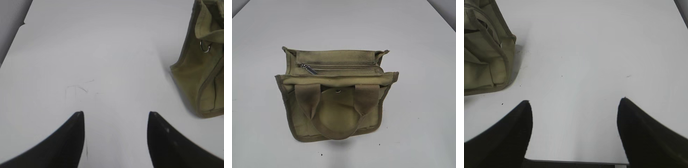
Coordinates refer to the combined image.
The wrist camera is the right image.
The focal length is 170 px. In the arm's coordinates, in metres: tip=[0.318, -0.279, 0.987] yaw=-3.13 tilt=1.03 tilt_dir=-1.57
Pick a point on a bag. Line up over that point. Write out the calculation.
Bag: pixel (484, 52)
Spot straight below the gripper: (572, 163)
Error right in the image ≈ -0.169 m
Error up in the image ≈ 0.185 m
Image right, in the arm's axes = (cos(yaw), sin(yaw)) = (cos(-3.13), sin(-3.13)) = (-1.000, -0.012)
Image up, in the arm's axes = (-sin(yaw), cos(yaw)) = (0.012, -1.000)
Move = error right · image right + error up · image up = -0.169 · (-1.000, -0.012) + 0.185 · (0.012, -1.000) = (0.171, -0.183) m
New position = tip + move = (0.318, -0.279) + (0.171, -0.183) = (0.489, -0.462) m
Length of the move = √(0.171² + (-0.183)²) = 0.250 m
Lined up to begin with (within 0.02 m)? 0.250 ≥ 0.02, so no
